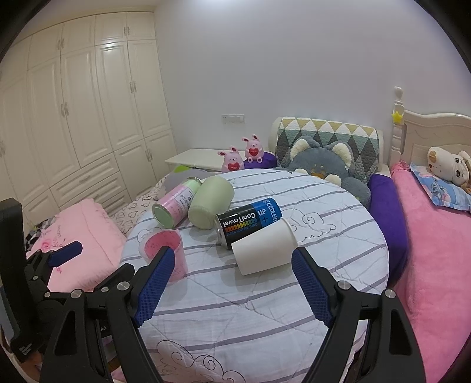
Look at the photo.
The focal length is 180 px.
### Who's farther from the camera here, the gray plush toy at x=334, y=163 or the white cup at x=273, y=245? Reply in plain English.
Looks like the gray plush toy.

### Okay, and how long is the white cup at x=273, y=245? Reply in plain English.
I'd put the white cup at x=273, y=245 at 86 millimetres.

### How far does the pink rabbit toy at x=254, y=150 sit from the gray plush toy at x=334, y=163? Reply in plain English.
Estimated: 463 millimetres.

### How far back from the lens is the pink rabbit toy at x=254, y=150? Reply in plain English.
It's roughly 1034 millimetres from the lens.

